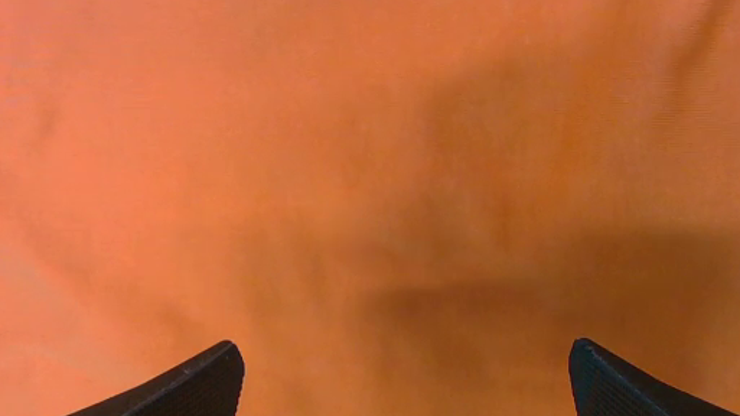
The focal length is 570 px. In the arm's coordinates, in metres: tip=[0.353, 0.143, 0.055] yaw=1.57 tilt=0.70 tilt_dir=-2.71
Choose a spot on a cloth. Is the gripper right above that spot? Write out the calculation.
Cloth: pixel (403, 161)
Going straight down, the gripper lands at: (443, 313)
Offset right in the image ≈ -0.012 m
Offset up in the image ≈ 0.048 m
Image right, in the arm's axes = (cos(yaw), sin(yaw)) = (cos(1.57), sin(1.57)) = (0.001, 1.000)
Image up, in the arm's axes = (-sin(yaw), cos(yaw)) = (-1.000, 0.001)
Move = offset right × image right + offset up × image up = -0.012 × (0.001, 1.000) + 0.048 × (-1.000, 0.001) = (-0.048, -0.012) m
Goal = tip + move = (0.353, 0.143) + (-0.048, -0.012) = (0.305, 0.131) m
Distance to move = √((-0.048)² + (-0.012)²) = 0.049 m
Lined up (within 0.02 m)? 0.049 ≥ 0.02, so no
